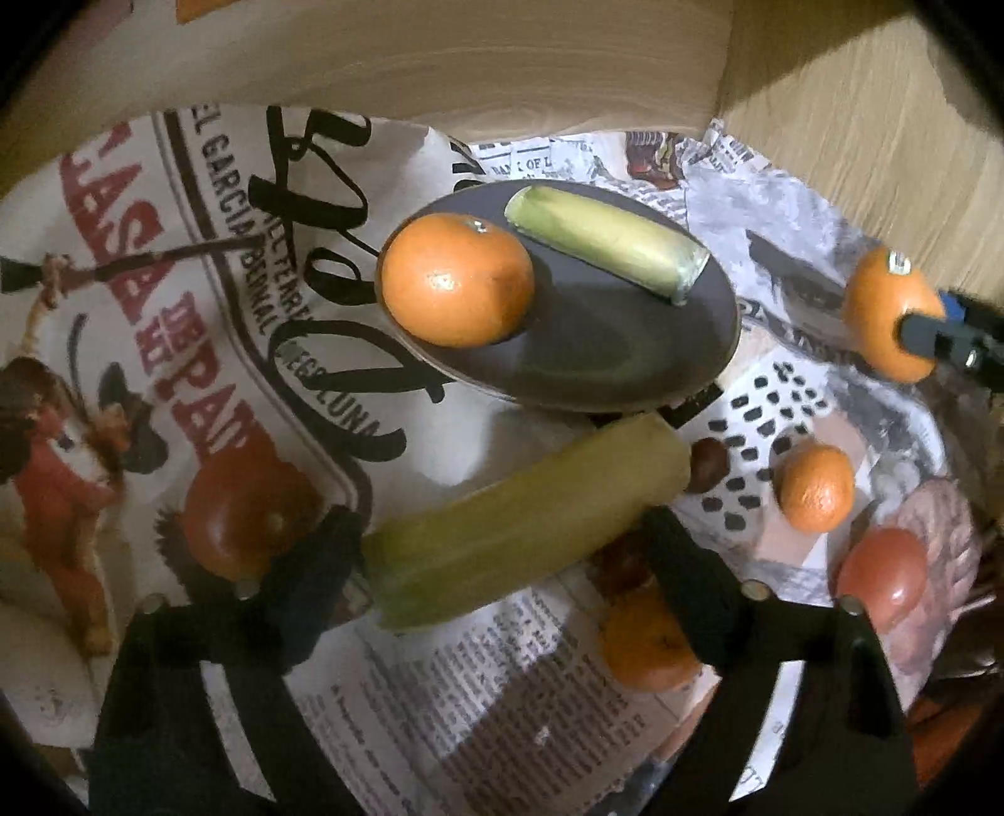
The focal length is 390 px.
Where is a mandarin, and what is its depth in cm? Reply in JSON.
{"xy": [457, 279], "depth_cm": 13.1}
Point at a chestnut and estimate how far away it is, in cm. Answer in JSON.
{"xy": [709, 464], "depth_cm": 13.6}
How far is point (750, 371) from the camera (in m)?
0.171
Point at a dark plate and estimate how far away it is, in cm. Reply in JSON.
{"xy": [602, 352], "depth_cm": 17.0}
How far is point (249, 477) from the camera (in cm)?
10.4
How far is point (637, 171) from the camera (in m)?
0.326
